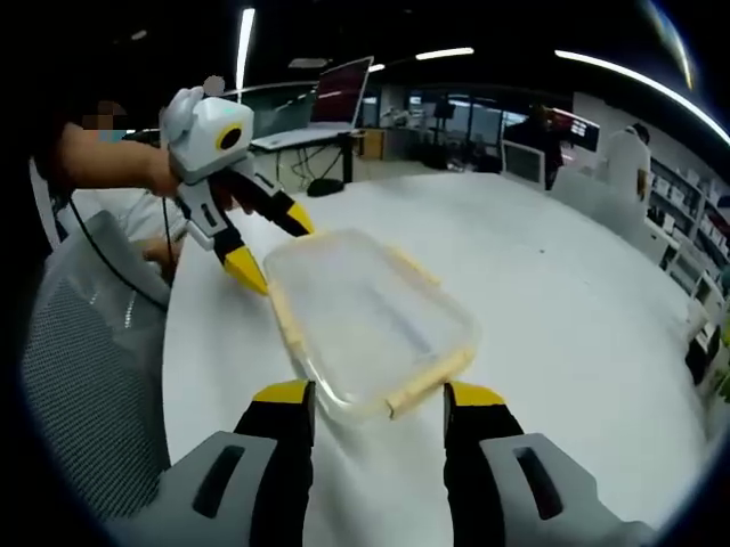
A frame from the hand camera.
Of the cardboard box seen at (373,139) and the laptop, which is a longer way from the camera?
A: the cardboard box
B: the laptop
A: the cardboard box
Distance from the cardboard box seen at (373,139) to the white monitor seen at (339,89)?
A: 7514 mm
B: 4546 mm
B: 4546 mm
